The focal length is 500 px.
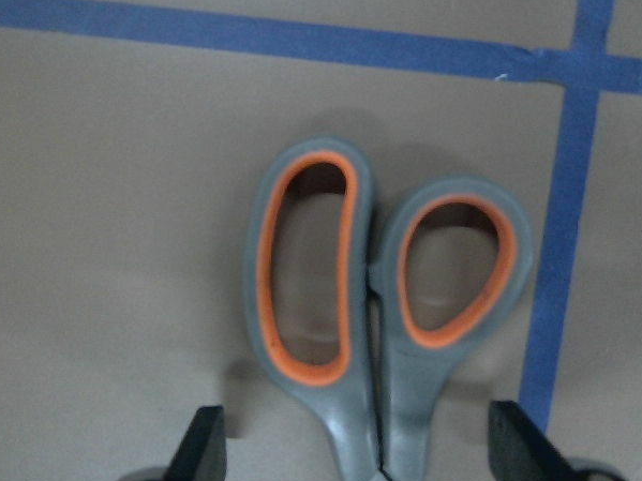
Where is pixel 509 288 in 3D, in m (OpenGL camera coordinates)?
(0.052, -0.013, -0.137)

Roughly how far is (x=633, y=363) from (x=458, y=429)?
0.055m

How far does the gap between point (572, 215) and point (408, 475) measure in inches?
3.49

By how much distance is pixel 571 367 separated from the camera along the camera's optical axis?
0.148m

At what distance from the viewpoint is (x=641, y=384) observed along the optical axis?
14.8 centimetres

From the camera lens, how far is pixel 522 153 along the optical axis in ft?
0.468

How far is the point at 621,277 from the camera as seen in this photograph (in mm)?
145

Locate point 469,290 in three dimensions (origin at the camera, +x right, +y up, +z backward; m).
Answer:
(0.044, -0.015, -0.147)

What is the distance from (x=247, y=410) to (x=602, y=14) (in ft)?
0.504

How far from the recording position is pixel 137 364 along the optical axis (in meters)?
0.152

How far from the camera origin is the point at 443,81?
141 mm

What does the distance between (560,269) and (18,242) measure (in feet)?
0.528

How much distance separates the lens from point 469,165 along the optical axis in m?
0.143

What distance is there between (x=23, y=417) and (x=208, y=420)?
0.064 metres

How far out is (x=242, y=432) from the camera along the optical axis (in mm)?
153

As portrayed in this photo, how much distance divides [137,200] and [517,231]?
10.8 cm

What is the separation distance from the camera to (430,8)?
13.9 cm

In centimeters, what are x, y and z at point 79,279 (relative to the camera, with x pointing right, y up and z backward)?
(-7.3, -1.2, -14.9)
